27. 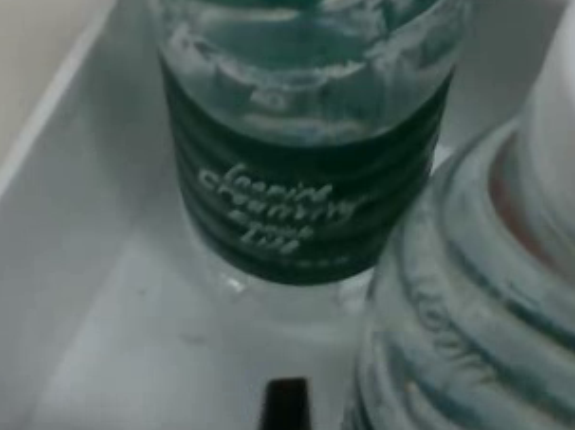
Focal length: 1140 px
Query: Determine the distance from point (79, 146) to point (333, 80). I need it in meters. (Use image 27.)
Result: 0.080 m.
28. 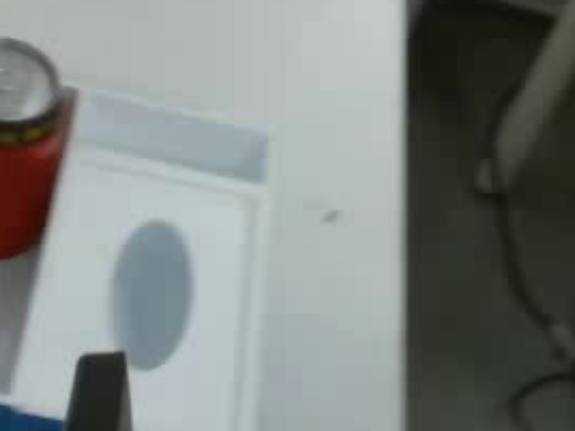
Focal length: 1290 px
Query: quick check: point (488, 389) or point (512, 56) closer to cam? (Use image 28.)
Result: Point (488, 389).
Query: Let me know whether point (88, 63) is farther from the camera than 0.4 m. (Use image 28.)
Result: Yes.
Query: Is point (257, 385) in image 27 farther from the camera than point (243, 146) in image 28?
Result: No.
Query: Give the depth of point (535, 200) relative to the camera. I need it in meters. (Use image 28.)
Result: 1.944 m.
